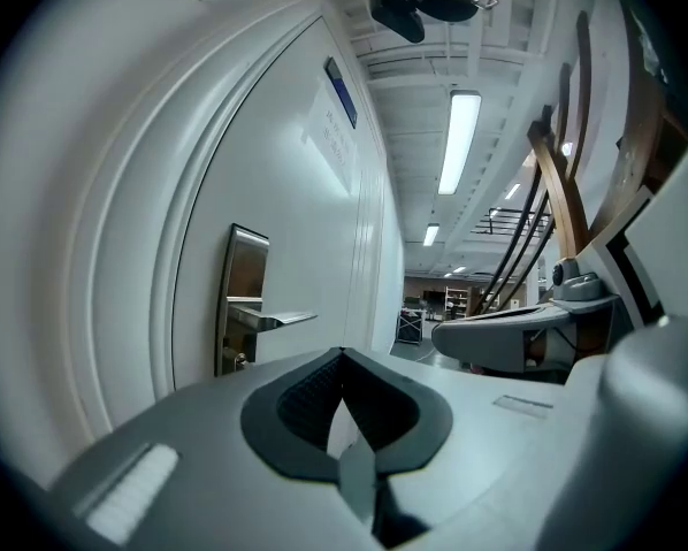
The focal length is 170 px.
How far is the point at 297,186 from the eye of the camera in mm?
321

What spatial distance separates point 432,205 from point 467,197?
0.540 meters

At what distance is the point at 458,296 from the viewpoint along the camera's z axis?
12.035ft

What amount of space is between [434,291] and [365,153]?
397.1cm

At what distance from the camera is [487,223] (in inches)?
120.52

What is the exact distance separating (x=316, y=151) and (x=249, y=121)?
0.203 metres

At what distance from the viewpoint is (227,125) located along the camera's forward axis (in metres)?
0.159

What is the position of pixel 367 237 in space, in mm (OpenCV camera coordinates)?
(112, -179, 805)

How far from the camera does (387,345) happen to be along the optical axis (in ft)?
7.007

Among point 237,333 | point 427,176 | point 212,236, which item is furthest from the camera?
point 427,176

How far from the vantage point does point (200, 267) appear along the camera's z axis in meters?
0.174

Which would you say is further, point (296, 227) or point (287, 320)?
point (296, 227)

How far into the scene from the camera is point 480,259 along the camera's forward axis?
3.307 meters

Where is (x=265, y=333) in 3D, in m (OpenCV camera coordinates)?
(-0.137, 0.102, 0.282)

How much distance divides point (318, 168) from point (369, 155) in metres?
0.567

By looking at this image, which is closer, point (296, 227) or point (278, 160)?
point (278, 160)

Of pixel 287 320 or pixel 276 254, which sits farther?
pixel 276 254

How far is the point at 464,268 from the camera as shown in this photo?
11.638 ft

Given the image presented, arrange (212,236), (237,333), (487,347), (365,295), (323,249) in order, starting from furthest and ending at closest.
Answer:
(365,295) > (323,249) > (237,333) > (212,236) > (487,347)

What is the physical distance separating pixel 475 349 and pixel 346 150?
0.639m

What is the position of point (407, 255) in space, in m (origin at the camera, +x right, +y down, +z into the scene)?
(1.410, -0.423, 3.696)

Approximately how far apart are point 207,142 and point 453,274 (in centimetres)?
447.3

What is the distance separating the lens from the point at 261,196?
0.245 meters
